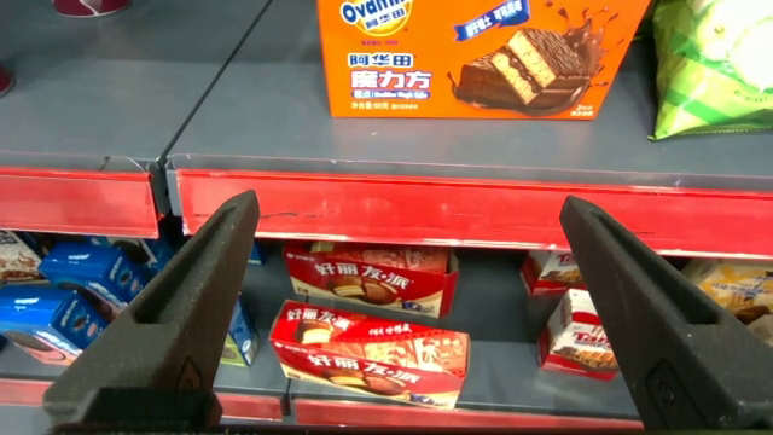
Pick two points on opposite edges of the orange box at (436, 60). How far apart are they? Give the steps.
Actual size ≈ 17.8 cm
Endpoints: (323, 60), (621, 60)
Apparent size = 621 - 323 = 298 px
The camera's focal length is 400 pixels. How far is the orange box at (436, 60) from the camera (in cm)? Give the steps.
Distance = focal length × actual size / apparent size = 400 × 17.8 / 298 = 23.9 cm
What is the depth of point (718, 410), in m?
0.065
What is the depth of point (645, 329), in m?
0.083
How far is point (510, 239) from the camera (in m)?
0.242
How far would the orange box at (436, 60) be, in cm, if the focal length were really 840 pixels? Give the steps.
Distance = focal length × actual size / apparent size = 840 × 17.8 / 298 = 50.2 cm
